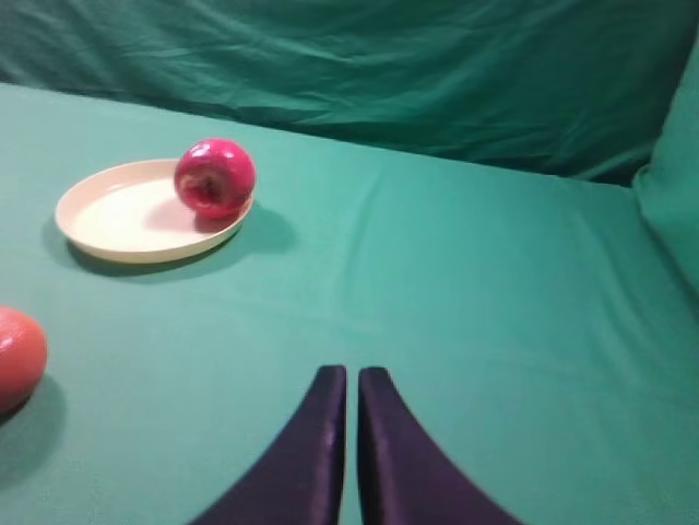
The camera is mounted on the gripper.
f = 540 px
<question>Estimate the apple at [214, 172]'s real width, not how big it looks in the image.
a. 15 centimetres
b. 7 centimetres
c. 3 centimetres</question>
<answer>b.</answer>
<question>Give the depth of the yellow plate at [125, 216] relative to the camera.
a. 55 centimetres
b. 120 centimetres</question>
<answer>a.</answer>
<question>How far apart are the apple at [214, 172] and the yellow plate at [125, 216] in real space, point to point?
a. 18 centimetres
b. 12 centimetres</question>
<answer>b.</answer>
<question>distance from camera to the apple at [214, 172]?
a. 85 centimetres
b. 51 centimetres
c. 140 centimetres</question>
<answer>b.</answer>
